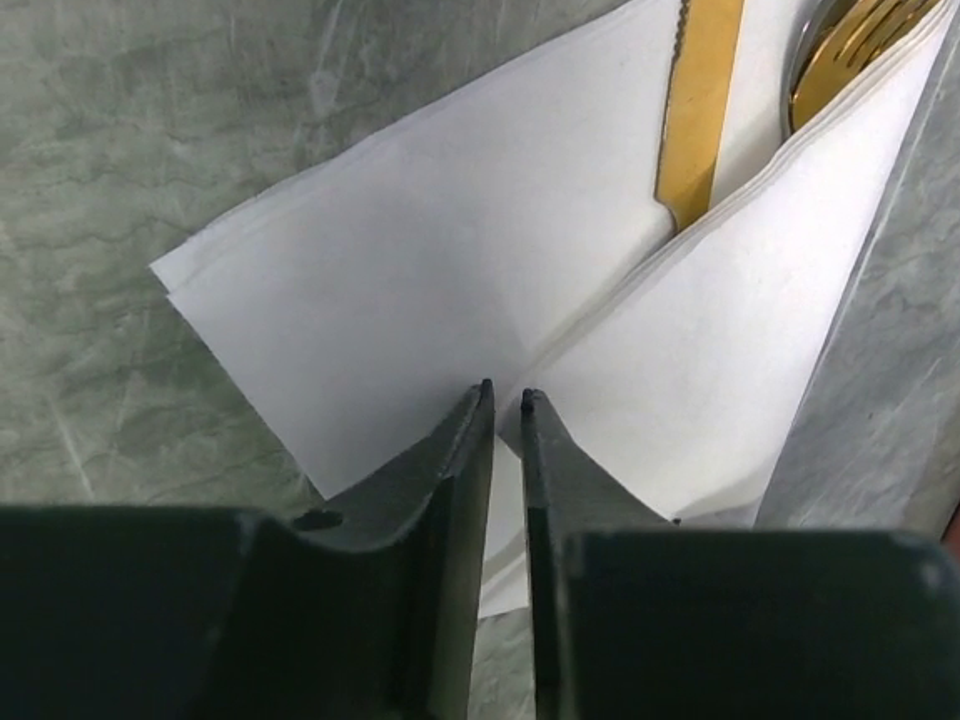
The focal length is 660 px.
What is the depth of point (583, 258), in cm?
15.1
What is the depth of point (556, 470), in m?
0.095
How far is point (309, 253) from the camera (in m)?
0.121
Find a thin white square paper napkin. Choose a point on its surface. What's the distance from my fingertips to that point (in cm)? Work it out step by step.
Where the fingertips would meet: at (505, 401), depth ≈ 14.9 cm
Thin white square paper napkin: at (485, 239), depth ≈ 13.7 cm
Ahead = object depth − fingertip depth = 13.7 − 14.9 = -1.2 cm
Right of the fingertips ≈ -0.4 cm
Down from the fingertips ≈ -3.5 cm
Distance = √(ahead² + right² + down²) = √((-1.2)² + (-0.4)² + (-3.5)²) = 3.7 cm
